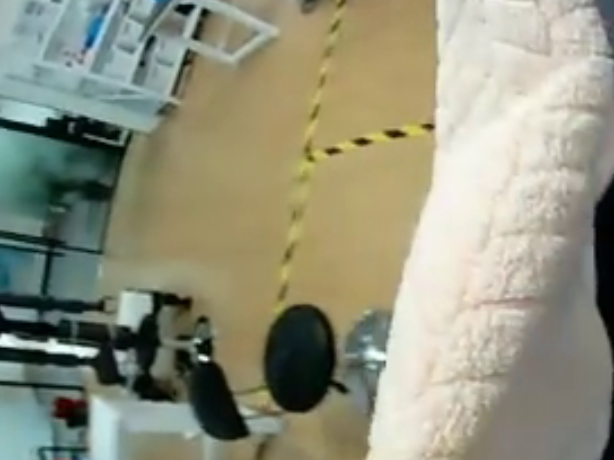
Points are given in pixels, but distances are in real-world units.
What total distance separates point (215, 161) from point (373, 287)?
4.839 ft

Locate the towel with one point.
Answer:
(506, 208)

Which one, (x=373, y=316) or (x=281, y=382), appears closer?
(x=281, y=382)

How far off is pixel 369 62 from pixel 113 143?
2930 millimetres

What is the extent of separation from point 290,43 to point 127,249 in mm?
1981

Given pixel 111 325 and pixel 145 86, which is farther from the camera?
pixel 145 86

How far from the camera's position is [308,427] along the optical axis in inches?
60.63

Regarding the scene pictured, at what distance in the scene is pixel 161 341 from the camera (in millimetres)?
2494

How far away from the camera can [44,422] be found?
343.2 centimetres

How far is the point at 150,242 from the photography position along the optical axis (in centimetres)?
315.0

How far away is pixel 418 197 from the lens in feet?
4.825

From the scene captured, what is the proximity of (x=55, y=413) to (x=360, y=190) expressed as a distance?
3.191 metres

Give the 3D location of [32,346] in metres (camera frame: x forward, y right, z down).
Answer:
(2.127, -1.433, 0.502)

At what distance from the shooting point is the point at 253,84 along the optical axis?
2.570 metres

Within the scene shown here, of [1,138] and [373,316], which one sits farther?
[1,138]

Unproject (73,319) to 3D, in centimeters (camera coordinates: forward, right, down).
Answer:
(236.5, -128.7, 41.4)

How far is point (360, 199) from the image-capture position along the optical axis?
167.0 centimetres

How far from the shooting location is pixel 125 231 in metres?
3.651
